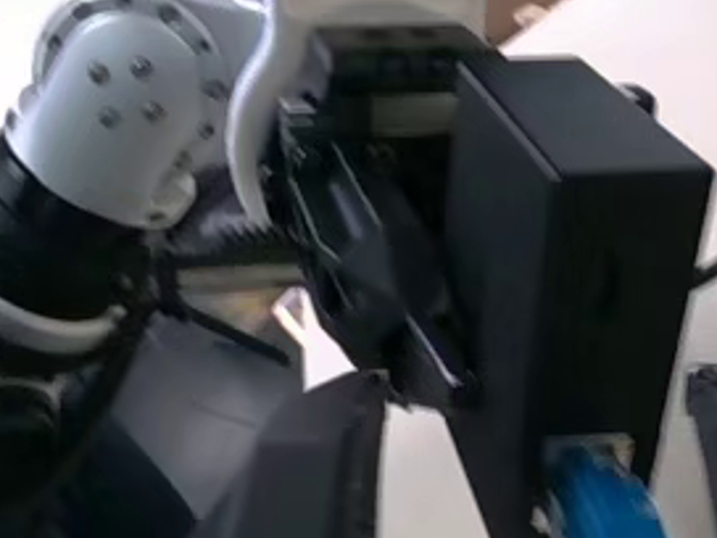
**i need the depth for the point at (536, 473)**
12.5 cm

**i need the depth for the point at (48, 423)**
32.0 cm

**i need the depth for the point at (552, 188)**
11.0 cm

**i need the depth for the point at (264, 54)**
20.5 cm

